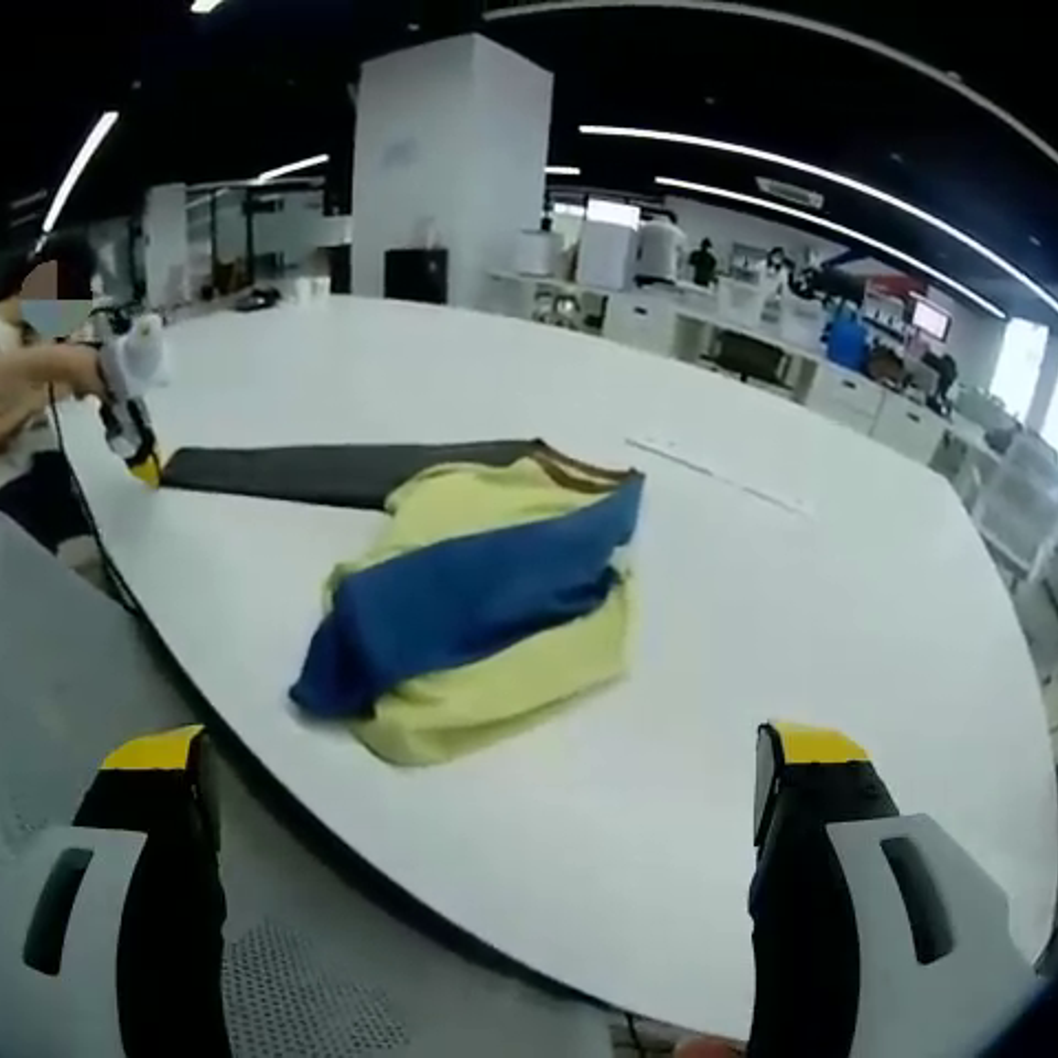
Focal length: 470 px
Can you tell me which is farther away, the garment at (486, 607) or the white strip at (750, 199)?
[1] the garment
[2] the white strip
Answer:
[2] the white strip
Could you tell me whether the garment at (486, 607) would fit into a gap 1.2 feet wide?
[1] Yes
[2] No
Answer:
[1] Yes
